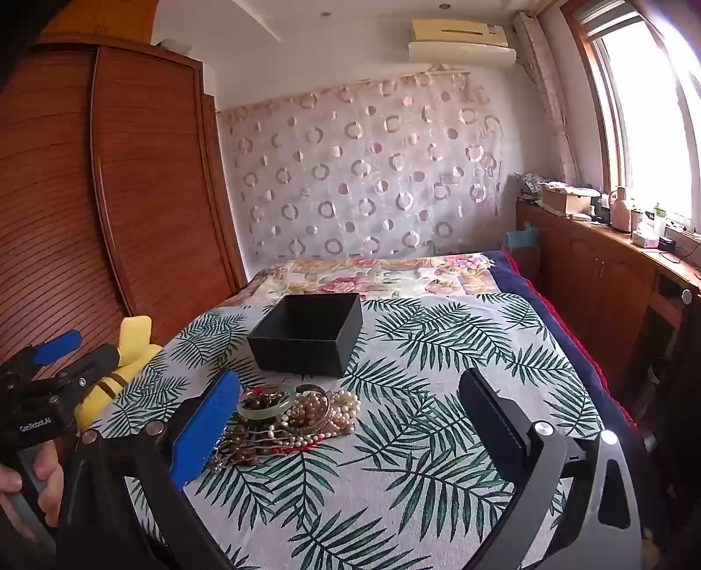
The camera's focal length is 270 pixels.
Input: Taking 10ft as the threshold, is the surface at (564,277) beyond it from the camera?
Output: no
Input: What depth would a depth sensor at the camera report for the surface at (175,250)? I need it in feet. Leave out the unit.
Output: 3.4
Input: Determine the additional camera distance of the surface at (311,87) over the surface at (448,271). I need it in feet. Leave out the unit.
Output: 1.4
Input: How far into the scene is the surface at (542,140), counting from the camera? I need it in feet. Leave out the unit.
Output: 5.2
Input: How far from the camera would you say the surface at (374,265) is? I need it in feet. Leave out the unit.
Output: 5.0
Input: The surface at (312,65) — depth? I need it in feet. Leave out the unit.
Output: 5.4
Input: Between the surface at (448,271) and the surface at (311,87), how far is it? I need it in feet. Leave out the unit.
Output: 6.1
